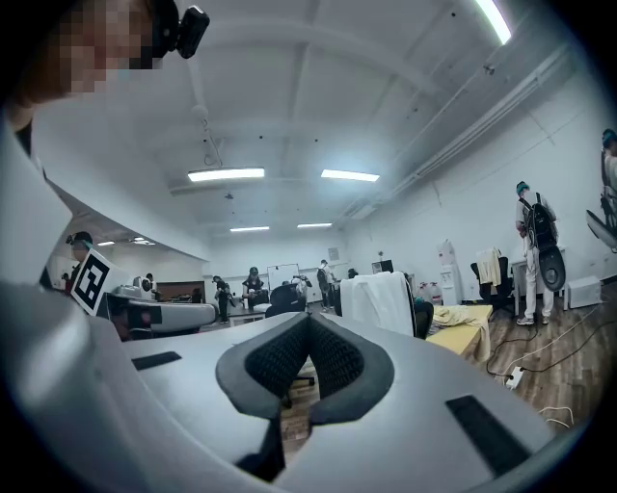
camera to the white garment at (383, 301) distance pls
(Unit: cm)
47.7 cm, roughly.
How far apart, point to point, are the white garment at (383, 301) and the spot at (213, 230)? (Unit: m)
Around 6.534 m, point to point.
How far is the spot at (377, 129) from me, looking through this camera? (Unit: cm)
About 252.0 cm.
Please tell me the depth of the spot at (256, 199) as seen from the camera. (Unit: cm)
It's about 425.7 cm away.
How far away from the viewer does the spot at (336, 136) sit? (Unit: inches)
It's roughly 105.6 in from the lens.
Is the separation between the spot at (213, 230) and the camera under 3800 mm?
Nope.
